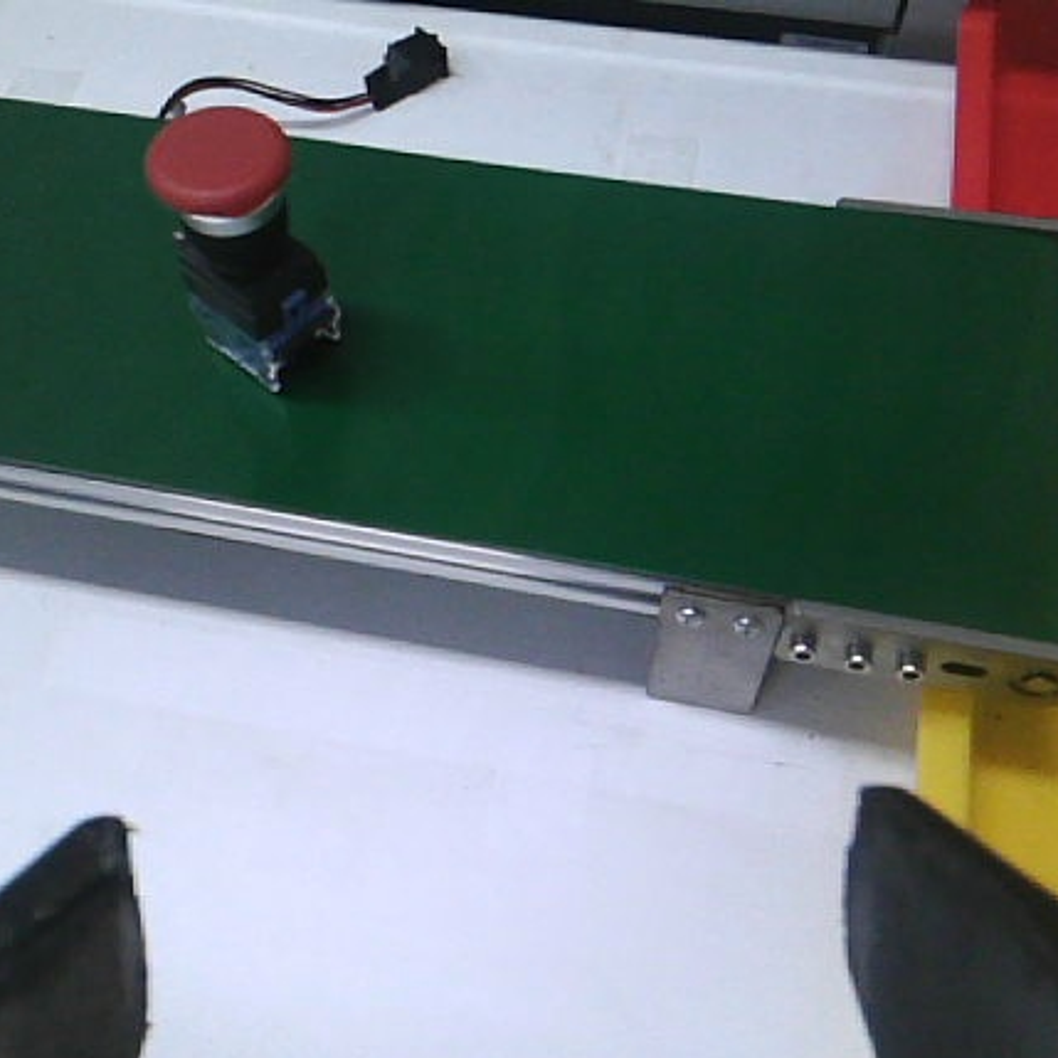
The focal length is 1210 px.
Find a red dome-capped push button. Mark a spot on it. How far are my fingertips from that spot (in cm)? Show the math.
Where the fingertips would meet: pixel (511, 896), depth ≈ 11.7 cm
Red dome-capped push button: pixel (218, 161), depth ≈ 31.2 cm
Forward = object depth − fingertip depth = 31.2 − 11.7 = 19.5 cm
Right of the fingertips ≈ -7.0 cm
Down from the fingertips ≈ -13.5 cm
Distance = √(forward² + right² + down²) = √(19.5² + (-7.0)² + (-13.5)²) = 24.7 cm
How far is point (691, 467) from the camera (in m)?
0.35
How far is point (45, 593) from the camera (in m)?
0.42
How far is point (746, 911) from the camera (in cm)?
35.5
